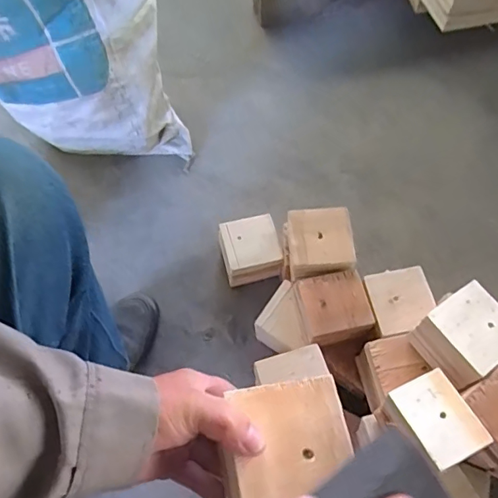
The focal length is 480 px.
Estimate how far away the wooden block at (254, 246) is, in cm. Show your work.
Edge pixels: (243, 218), (258, 281)
Real size: about 11.3 cm
Apparent size = sqrt((258 - 243)^2 + (281 - 218)^2) = 65 px
Distance = focal length * real size / apparent size = 480 * 11.3 / 65 = 83.4 cm
